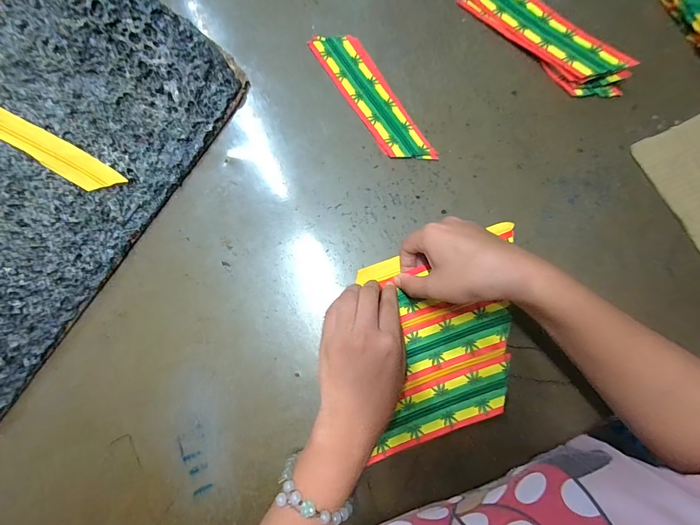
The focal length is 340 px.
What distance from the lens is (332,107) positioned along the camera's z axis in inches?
15.03

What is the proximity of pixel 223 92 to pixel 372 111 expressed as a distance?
16.3 centimetres

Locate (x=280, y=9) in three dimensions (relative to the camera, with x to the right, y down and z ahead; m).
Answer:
(-0.082, -0.300, 0.407)

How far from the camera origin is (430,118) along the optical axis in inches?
14.91

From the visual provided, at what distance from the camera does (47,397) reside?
12.61 inches

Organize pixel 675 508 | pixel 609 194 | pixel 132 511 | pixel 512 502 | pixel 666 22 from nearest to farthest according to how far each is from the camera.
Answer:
pixel 675 508 < pixel 512 502 < pixel 132 511 < pixel 609 194 < pixel 666 22

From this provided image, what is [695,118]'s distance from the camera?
37.2 centimetres

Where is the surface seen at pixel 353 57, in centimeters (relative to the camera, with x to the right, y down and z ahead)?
(0.4, -23.4, 39.0)

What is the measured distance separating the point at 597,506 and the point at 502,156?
1.010ft

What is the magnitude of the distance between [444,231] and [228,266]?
0.698 feet

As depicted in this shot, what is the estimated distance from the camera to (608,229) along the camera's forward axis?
35.3 centimetres

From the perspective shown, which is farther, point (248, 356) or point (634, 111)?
point (634, 111)

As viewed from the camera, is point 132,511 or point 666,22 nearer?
point 132,511

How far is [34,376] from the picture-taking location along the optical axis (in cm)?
32.2

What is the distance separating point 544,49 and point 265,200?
353 millimetres

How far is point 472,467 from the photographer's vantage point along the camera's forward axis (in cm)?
31.7

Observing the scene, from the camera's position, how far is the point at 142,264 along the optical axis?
0.35m

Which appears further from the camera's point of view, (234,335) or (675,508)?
(234,335)

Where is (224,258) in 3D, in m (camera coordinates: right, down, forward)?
(-0.127, -0.004, 0.347)

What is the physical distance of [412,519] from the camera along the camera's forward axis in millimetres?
237

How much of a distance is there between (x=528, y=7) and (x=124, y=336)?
561 millimetres

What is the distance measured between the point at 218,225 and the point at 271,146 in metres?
0.10

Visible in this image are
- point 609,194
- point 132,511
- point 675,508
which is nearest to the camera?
point 675,508
